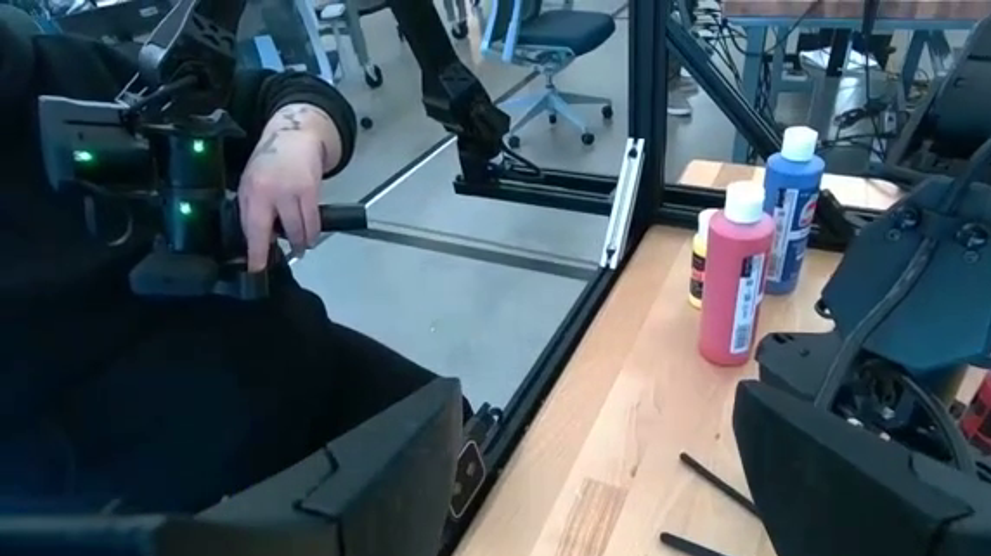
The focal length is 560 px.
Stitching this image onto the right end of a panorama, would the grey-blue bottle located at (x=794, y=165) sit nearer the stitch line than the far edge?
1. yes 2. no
2
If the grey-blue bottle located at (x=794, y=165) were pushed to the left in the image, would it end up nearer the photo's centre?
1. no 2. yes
2
